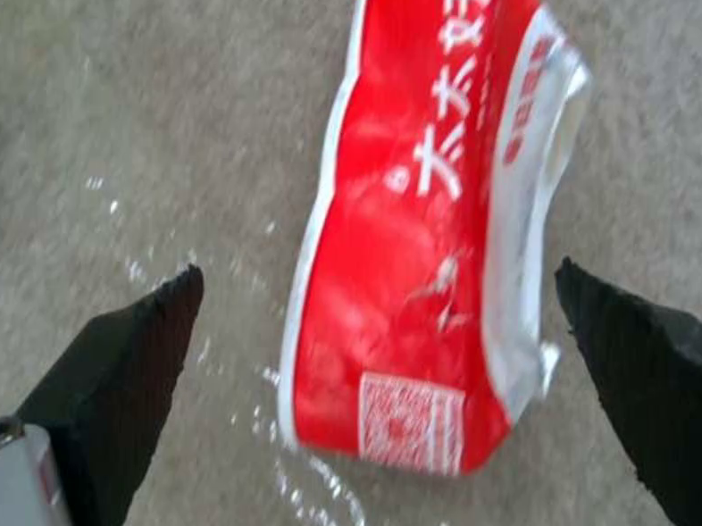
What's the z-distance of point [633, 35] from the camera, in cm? approximately 19.3 centimeters
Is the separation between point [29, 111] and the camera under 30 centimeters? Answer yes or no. yes
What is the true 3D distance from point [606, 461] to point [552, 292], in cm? approximately 5.2 centimeters
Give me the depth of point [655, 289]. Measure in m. approximately 0.173 meters
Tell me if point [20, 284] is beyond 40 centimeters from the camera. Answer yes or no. no
